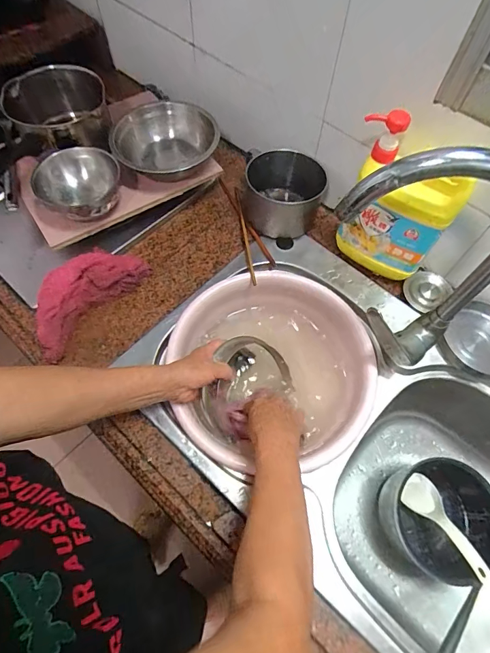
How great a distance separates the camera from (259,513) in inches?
14.26

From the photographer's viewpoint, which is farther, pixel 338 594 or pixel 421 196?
pixel 421 196

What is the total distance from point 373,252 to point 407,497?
43.2 cm

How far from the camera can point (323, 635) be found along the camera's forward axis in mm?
445

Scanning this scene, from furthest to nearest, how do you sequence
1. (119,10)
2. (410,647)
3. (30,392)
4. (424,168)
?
(119,10) → (410,647) → (30,392) → (424,168)

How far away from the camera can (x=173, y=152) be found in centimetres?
76.1

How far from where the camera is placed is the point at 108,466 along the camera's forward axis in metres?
1.257

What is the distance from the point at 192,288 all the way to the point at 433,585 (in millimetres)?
644

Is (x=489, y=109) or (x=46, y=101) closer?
(x=489, y=109)

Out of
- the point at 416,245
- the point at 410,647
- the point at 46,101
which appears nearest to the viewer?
the point at 410,647

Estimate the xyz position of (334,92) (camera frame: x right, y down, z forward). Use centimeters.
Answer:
(14.3, -37.2, 61.2)

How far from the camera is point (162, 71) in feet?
3.018

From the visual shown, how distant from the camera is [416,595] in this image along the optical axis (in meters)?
0.632

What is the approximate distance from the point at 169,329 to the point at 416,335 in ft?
1.212

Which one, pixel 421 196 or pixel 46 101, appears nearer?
pixel 421 196

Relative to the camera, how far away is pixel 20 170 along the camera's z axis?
72.7 cm

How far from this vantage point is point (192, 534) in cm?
49.1

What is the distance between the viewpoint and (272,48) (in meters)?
0.828

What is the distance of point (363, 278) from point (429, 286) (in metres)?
0.112

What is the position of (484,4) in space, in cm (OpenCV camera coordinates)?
(25.0, -33.7, 40.2)

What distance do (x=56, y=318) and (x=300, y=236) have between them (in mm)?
437

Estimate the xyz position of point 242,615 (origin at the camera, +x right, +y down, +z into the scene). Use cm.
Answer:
(-0.2, 21.0, 27.9)

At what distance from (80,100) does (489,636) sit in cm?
122.7
